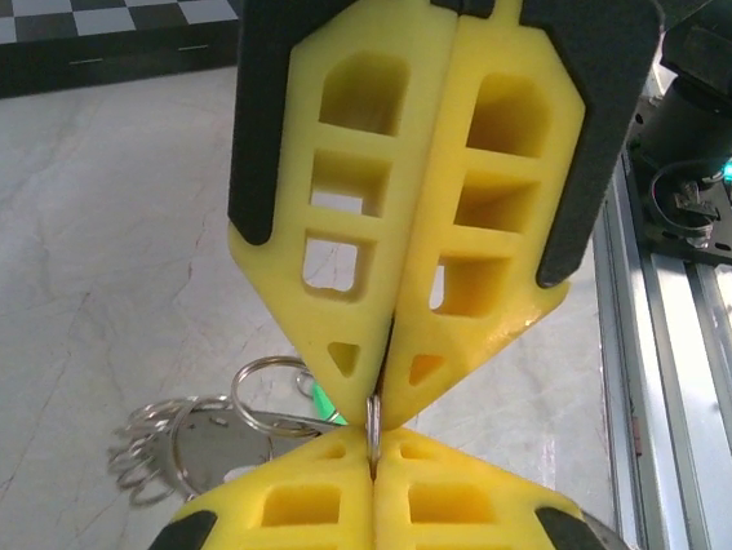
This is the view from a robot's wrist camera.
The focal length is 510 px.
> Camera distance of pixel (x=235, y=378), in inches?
9.6 in
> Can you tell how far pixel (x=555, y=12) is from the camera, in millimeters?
60 mm
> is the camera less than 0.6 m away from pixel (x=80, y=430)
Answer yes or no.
yes
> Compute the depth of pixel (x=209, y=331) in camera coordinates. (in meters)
0.265 m
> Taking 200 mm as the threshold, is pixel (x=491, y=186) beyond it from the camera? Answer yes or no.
no
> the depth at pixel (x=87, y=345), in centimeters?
25.3 cm
